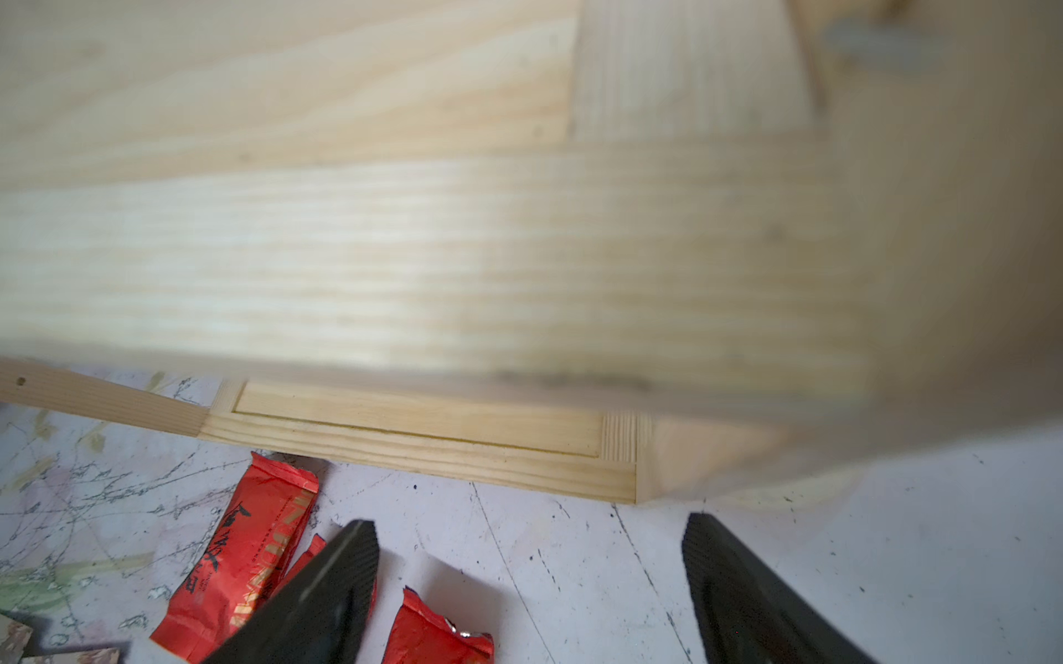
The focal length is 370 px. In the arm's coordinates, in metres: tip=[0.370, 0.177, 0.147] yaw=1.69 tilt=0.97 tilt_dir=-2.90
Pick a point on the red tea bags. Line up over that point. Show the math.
Red tea bags: pixel (236, 553)
Where the gripper would land: (567, 538)
Error right in the image: about -0.195 m
Error up in the image: about -0.009 m
Image right, in the arm's axes = (cos(yaw), sin(yaw)) = (cos(1.69), sin(1.69)) = (-0.119, 0.993)
Image up, in the arm's axes = (-sin(yaw), cos(yaw)) = (-0.993, -0.119)
Move = error right * image right + error up * image up = -0.195 * (-0.119, 0.993) + (-0.009) * (-0.993, -0.119) = (0.032, -0.193) m
Goal = tip + move = (0.370, 0.177) + (0.032, -0.193) = (0.402, -0.016) m
Length of the move = sqrt(0.032^2 + (-0.193)^2) = 0.196 m
Lined up to begin with (within 0.02 m)? 0.196 >= 0.02, so no
